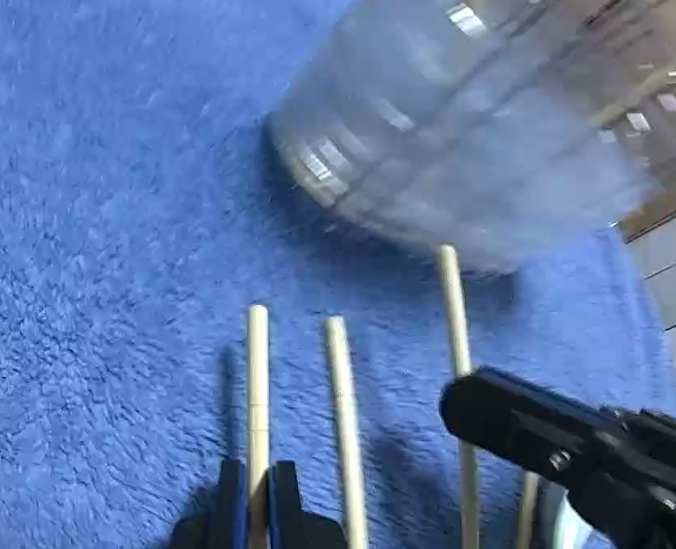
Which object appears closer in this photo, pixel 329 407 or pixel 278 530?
pixel 278 530

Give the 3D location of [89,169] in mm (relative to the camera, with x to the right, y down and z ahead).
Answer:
(-68, -32, 124)

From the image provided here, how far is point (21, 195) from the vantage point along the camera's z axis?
0.359 feet

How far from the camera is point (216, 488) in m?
0.11

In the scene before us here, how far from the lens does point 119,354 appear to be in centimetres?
10.8

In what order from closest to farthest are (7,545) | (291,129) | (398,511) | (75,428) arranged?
1. (7,545)
2. (75,428)
3. (398,511)
4. (291,129)

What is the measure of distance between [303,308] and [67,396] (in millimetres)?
71

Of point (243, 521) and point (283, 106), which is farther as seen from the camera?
point (283, 106)

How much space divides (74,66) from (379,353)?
13.7 centimetres

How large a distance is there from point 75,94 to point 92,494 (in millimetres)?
118

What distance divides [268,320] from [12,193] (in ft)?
0.26

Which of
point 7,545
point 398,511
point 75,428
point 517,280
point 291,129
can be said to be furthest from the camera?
point 517,280

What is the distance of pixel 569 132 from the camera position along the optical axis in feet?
0.35

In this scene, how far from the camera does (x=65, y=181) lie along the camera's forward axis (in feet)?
0.39

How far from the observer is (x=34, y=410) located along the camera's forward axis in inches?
3.58

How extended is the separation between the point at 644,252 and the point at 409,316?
3.611 ft

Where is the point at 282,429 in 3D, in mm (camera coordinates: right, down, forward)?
(-14, 40, 124)

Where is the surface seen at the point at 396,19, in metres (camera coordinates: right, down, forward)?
(0.017, -0.066, 0.116)

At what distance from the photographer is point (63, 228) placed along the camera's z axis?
0.370 ft

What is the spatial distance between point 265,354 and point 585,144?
0.10m

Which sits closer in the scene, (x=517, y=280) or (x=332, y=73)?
(x=332, y=73)

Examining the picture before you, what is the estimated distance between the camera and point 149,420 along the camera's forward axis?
4.15 inches

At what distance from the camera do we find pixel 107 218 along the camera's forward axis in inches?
4.77
